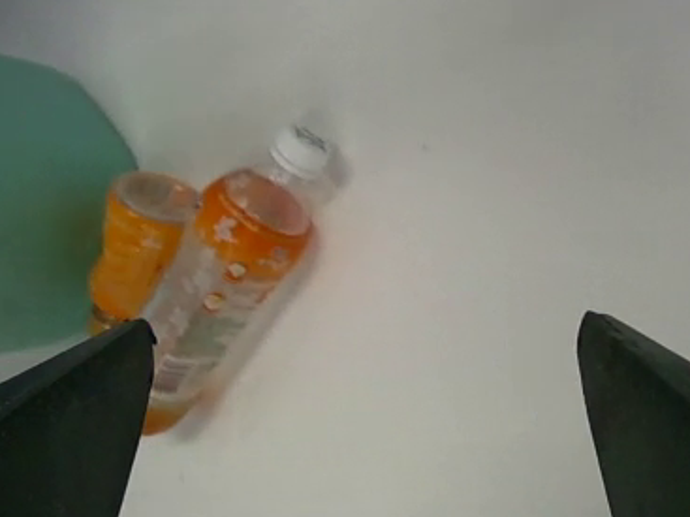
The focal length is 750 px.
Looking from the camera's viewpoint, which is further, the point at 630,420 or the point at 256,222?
the point at 256,222

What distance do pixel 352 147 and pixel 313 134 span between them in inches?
1.01

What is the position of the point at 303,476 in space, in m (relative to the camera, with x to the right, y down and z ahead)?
(-0.024, 0.128, 0.443)

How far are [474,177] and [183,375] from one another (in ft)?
0.684

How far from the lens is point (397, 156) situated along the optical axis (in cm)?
38.9

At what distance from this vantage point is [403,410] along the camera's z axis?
0.393 m

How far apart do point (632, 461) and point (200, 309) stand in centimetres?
32.3

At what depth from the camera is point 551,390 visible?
0.339m

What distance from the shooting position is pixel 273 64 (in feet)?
1.460

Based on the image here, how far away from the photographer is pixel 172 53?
506 mm

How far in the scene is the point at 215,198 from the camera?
1.301ft

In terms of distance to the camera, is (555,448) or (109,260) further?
(109,260)

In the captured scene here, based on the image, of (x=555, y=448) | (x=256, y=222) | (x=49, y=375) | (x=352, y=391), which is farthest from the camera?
(x=352, y=391)

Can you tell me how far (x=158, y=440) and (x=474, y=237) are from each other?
29.1 cm

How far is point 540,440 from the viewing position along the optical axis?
34.3cm

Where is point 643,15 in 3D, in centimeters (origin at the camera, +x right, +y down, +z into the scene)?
(12.7, -10.3, 30.5)

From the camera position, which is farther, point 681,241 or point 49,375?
point 681,241

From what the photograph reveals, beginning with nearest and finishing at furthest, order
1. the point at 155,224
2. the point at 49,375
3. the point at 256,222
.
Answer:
the point at 49,375 < the point at 256,222 < the point at 155,224

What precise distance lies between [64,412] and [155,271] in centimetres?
35.7

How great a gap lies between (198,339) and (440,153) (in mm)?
173

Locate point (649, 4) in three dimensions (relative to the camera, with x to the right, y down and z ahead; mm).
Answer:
(129, -108, 303)

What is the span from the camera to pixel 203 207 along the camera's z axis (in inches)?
15.74

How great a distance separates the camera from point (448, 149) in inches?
14.53
